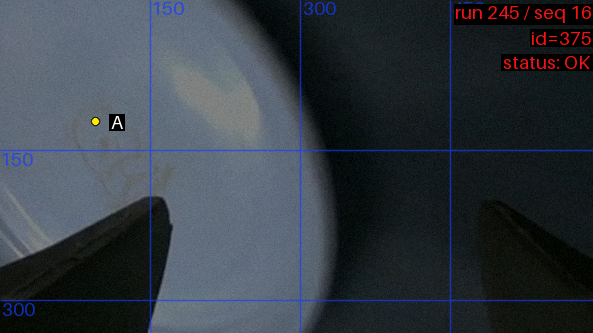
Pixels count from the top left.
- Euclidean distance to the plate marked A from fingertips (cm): 14.3
